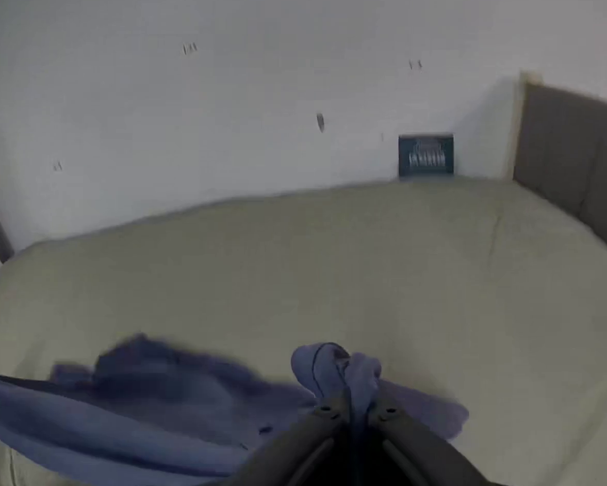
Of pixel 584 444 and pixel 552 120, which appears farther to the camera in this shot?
pixel 552 120

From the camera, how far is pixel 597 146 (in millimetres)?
364

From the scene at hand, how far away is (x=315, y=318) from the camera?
406mm

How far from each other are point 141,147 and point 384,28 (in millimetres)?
781

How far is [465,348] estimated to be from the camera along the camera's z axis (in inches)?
11.89

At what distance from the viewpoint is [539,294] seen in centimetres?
33.1

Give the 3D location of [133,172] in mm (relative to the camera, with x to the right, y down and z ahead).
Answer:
(-565, -234, 864)

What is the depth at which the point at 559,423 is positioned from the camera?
182mm

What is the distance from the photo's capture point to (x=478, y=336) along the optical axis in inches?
12.22

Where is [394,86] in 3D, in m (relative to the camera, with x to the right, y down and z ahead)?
(0.232, -0.441, 0.718)

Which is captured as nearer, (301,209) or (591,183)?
(591,183)

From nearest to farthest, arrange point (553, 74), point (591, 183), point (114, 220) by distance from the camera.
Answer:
point (591, 183) < point (553, 74) < point (114, 220)

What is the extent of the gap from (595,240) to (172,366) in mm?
753

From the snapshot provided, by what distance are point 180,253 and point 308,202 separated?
0.34m

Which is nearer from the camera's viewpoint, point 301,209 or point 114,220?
point 301,209

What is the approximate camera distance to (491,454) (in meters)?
0.19

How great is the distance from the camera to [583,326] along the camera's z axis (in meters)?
0.26

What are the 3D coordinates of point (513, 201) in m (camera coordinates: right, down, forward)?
(0.502, -0.112, 0.580)

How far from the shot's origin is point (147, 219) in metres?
0.90

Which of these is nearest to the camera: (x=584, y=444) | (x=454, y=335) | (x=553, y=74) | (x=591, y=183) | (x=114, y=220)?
(x=584, y=444)

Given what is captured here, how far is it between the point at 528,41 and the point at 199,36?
37.63 inches

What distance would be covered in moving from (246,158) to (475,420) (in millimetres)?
826

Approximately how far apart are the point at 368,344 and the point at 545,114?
72.8 cm
